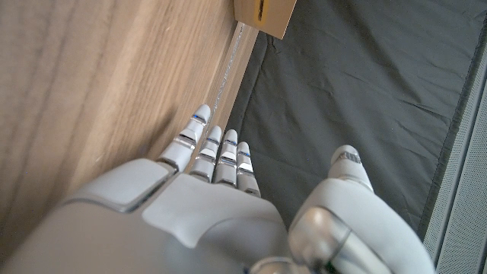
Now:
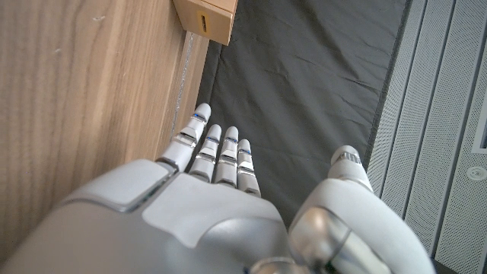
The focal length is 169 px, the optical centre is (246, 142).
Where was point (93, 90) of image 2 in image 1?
[123, 26]
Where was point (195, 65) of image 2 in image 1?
[237, 68]
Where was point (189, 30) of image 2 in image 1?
[242, 18]
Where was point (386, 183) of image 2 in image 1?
[447, 238]
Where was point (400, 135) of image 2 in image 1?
[468, 179]
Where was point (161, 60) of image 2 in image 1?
[209, 41]
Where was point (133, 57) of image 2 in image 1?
[181, 15]
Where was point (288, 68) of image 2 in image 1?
[334, 85]
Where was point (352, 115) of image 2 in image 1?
[411, 144]
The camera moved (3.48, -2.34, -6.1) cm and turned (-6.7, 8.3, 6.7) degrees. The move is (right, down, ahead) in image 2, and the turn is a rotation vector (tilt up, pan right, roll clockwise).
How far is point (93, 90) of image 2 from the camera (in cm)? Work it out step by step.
Same point in image 1: (123, 26)
Lens distortion: small, but non-square pixels can throw off triangulation
Depth: about 14.1 cm
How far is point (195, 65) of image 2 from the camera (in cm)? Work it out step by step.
Same point in image 1: (237, 68)
Lens distortion: small, but non-square pixels can throw off triangulation
Depth: about 49.1 cm
